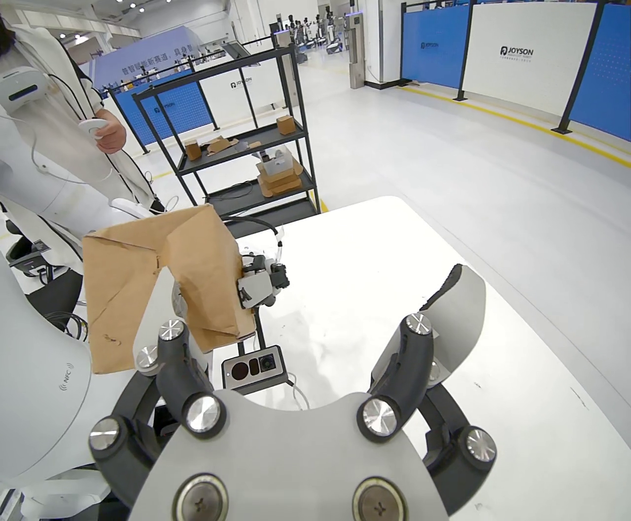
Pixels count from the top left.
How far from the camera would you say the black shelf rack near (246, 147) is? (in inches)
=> About 55.0 in from the camera.
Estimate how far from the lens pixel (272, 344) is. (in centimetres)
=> Approximately 48.9 cm.
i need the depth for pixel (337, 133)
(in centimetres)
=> Approximately 288.6 cm.
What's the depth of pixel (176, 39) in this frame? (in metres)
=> Estimated at 3.689 m.
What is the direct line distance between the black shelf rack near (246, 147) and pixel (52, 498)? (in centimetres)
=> Roughly 148.4 cm in a straight line.
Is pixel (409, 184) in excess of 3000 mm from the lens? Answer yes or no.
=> No
